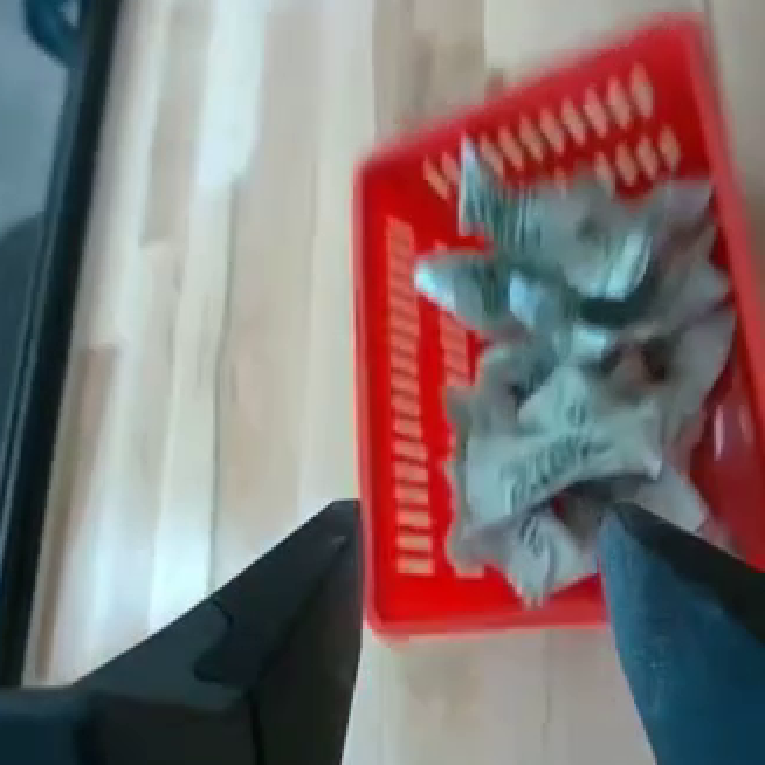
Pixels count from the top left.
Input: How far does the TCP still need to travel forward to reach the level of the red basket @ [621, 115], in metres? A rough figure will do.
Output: 0.14 m
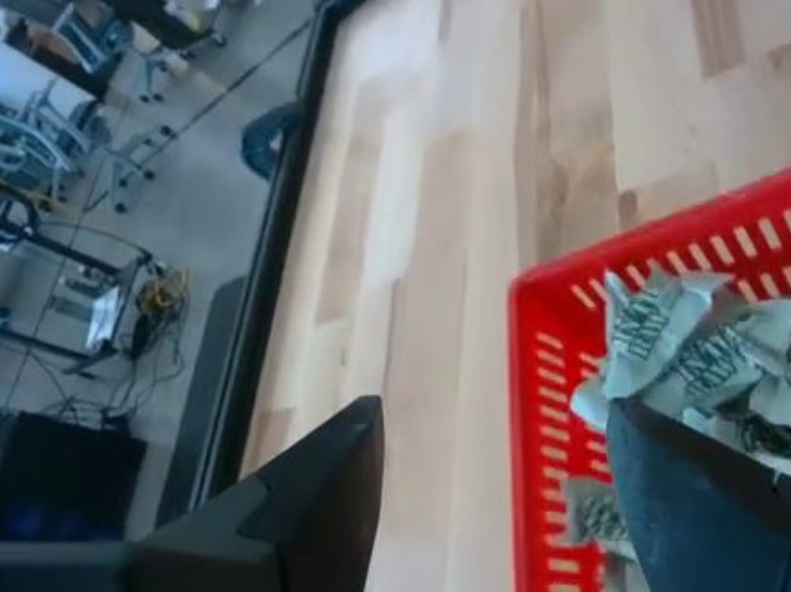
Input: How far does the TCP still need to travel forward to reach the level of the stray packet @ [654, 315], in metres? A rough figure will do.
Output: 0.07 m
